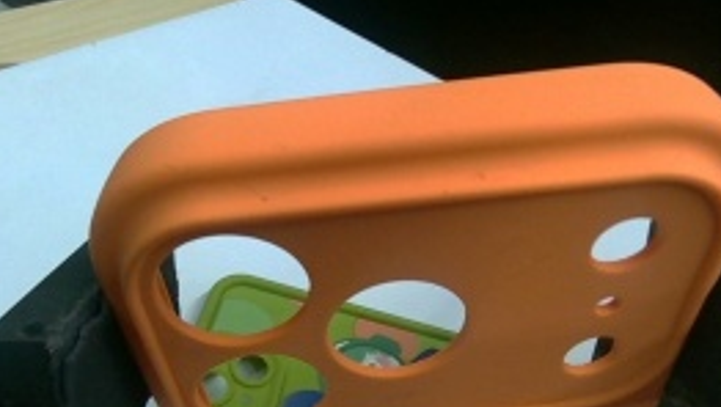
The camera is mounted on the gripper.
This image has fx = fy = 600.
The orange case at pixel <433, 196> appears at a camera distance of 6.2 cm.
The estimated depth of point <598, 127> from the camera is 6.1 cm.
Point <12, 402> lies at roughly 6.5 cm from the camera.
